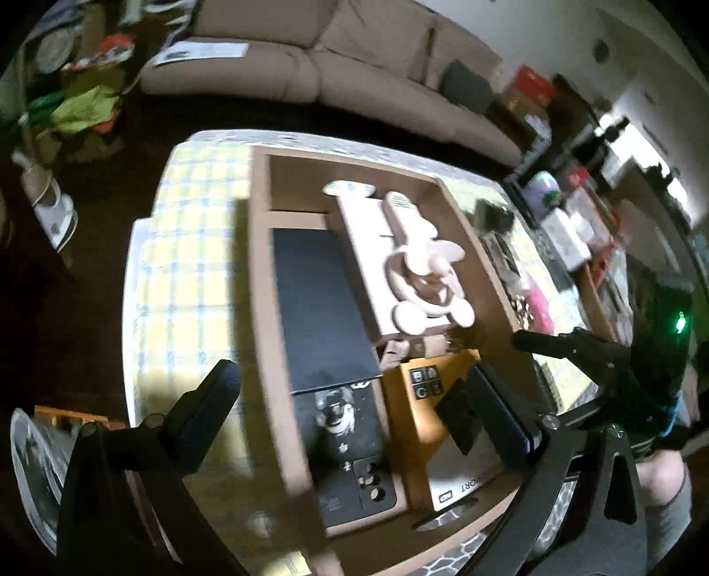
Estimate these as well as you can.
Compare the depth of the surface at 537,171 and the surface at 488,145. Which is farther? Tell me briefly.

The surface at 537,171 is farther.

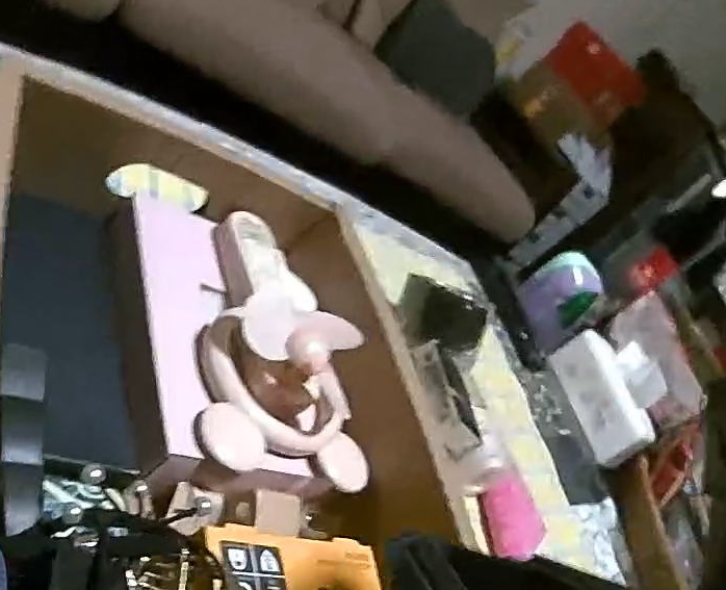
Compare the depth of the surface at 564,373 and the surface at 412,1. Which is farther? Tell me briefly.

The surface at 412,1 is farther.

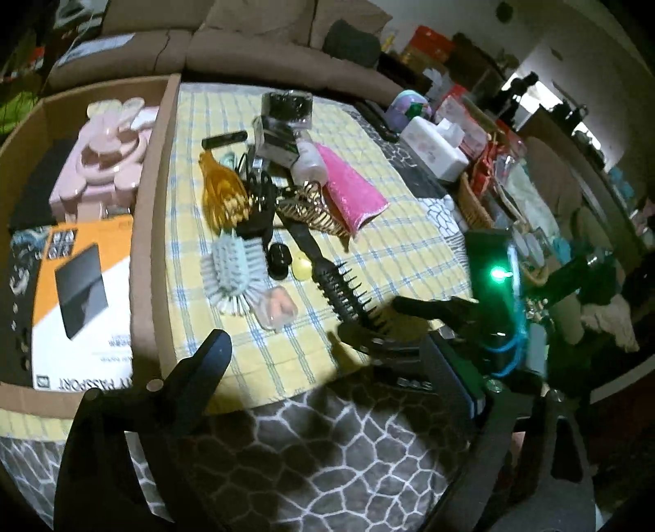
Compare the depth of the surface at 456,326 and the surface at 230,92. Which is farther? Tell me briefly.

The surface at 230,92 is farther.

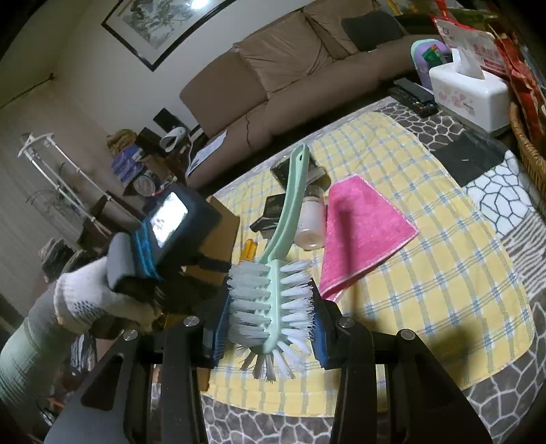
Compare the depth of the surface at 420,324 and the surface at 226,57. Which is farther? Tell me briefly.

The surface at 226,57 is farther.

